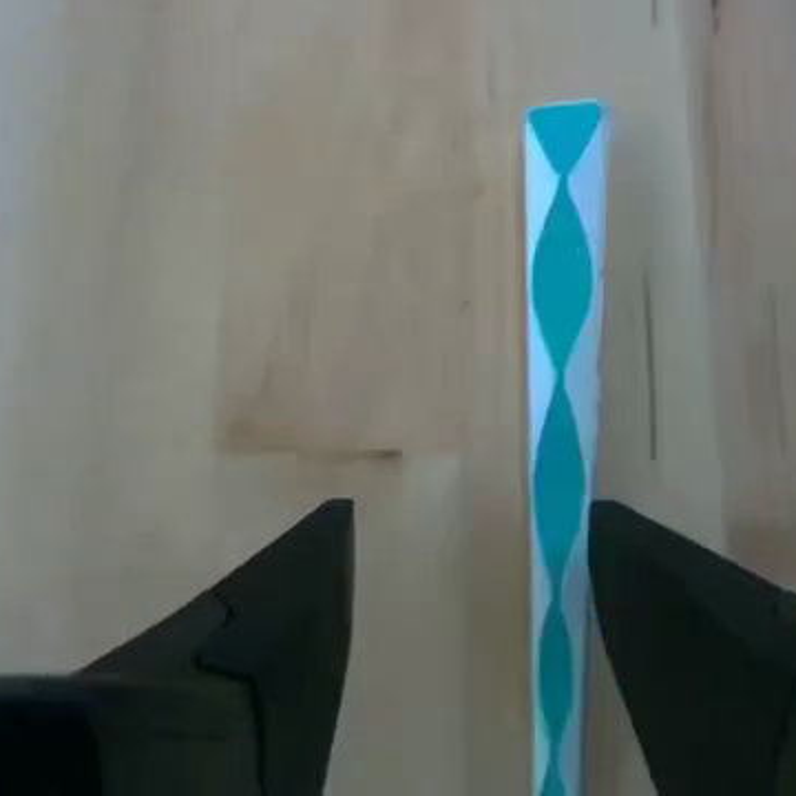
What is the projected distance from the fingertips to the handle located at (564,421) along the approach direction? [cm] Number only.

1.4

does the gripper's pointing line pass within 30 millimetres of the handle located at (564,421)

yes

